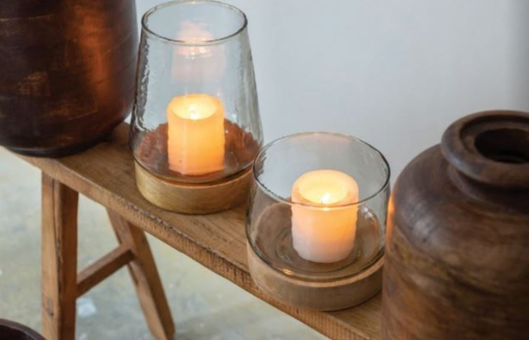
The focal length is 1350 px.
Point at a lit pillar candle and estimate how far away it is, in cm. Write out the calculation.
Pixel: (324, 215)
Opposite edges: (322, 261), (326, 170)
Apparent span = sqrt((326 - 322)^2 + (261 - 170)^2) = 91 px
Real span: about 10.6 cm
Depth = focal length * real span / apparent span = 1350 * 10.6 / 91 = 157.3 cm
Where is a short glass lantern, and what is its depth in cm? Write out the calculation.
Pixel: (319, 219)
Opposite edges: (314, 308), (322, 132)
Apparent span = sqrt((322 - 314)^2 + (308 - 132)^2) = 176 px
Real span: about 20.5 cm
Depth = focal length * real span / apparent span = 1350 * 20.5 / 176 = 157.2 cm
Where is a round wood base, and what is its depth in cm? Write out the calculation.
Pixel: (315, 289)
Opposite edges: (252, 277), (378, 291)
Apparent span = sqrt((378 - 252)^2 + (291 - 277)^2) = 127 px
Real span: about 14.4 cm
Depth = focal length * real span / apparent span = 1350 * 14.4 / 127 = 153.1 cm
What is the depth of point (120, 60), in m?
1.723
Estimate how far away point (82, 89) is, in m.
1.687
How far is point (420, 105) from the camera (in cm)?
177.5
